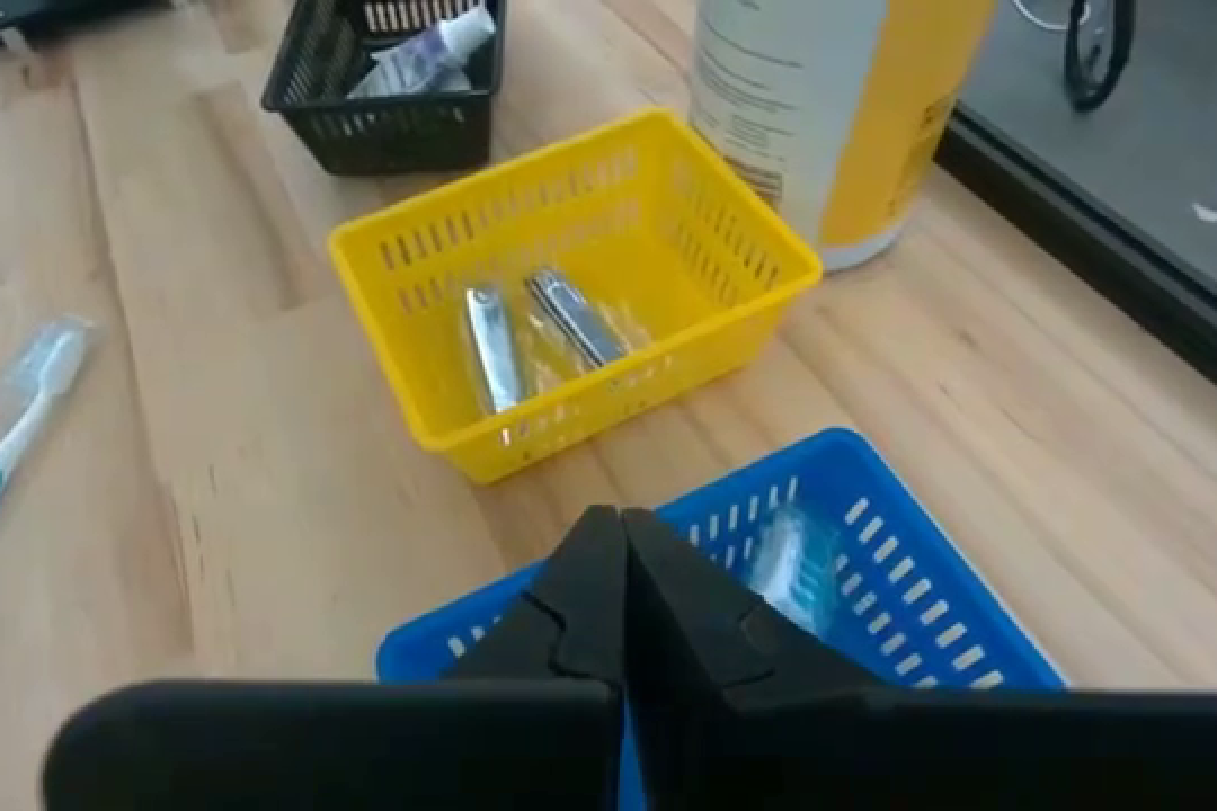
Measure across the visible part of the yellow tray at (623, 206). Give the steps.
True size ≈ 11.5 cm
Edge pixels: (526, 155), (644, 409)
Size in the image = √((644 − 526)² + (409 − 155)²) = 280 px
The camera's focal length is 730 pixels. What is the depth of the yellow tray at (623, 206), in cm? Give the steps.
Depth = focal length × true size ÷ size in the image = 730 × 11.5 ÷ 280 = 30.0 cm
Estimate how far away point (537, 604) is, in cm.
7.3
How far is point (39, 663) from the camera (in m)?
0.257
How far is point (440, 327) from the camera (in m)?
0.323
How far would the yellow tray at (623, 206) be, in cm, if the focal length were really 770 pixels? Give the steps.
Depth = focal length × true size ÷ size in the image = 770 × 11.5 ÷ 280 = 31.6 cm
